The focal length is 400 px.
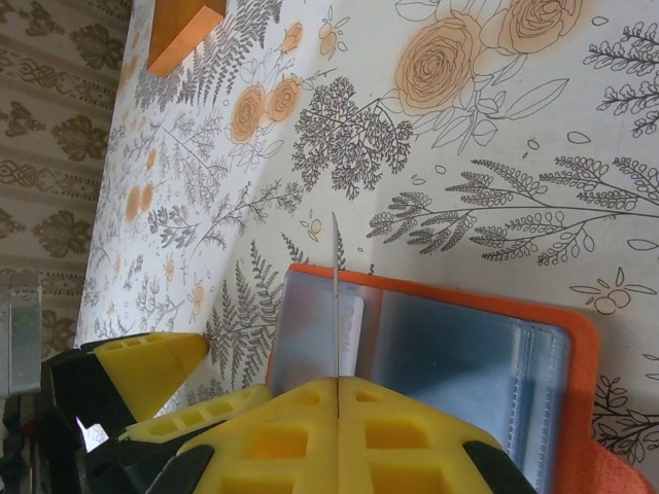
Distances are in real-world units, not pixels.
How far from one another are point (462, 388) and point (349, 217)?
9.0 cm

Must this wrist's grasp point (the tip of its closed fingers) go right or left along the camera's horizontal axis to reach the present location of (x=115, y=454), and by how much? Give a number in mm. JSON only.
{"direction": "left", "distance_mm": 78}

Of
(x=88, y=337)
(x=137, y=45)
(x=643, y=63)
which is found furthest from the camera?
(x=137, y=45)

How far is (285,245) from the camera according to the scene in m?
0.220

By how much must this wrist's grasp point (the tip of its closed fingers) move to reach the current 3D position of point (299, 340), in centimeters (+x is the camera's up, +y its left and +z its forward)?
(-0.8, 1.7, 9.3)

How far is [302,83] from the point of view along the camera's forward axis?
0.231 m

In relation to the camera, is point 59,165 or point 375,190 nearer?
point 375,190

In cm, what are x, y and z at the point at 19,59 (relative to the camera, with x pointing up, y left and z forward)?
(25.0, 41.8, 53.1)

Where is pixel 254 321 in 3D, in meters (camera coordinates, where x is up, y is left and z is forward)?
(-0.043, 0.044, 0.230)

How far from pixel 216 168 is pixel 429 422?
26.0 cm

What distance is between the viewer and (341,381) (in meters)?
0.087

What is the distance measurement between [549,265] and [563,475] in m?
0.058

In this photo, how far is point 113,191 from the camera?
0.478m

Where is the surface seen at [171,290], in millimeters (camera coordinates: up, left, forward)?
(-35, 128, 319)

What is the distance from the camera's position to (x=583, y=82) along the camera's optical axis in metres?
0.123

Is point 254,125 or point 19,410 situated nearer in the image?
point 19,410

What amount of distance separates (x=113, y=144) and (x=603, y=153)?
21.36 inches

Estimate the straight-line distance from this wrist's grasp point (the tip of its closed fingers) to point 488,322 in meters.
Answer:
0.058

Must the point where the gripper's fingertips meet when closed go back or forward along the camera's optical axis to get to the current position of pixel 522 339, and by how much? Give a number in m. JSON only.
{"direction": "forward", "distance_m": 0.023}

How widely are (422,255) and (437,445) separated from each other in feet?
0.324

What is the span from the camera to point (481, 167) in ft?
0.472

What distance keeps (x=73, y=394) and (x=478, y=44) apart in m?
0.265

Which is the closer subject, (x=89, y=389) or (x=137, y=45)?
(x=89, y=389)

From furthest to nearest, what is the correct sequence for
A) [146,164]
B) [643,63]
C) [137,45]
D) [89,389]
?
1. [137,45]
2. [146,164]
3. [89,389]
4. [643,63]

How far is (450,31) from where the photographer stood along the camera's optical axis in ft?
0.531

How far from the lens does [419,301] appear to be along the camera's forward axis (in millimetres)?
146

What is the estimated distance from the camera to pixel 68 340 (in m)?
0.572
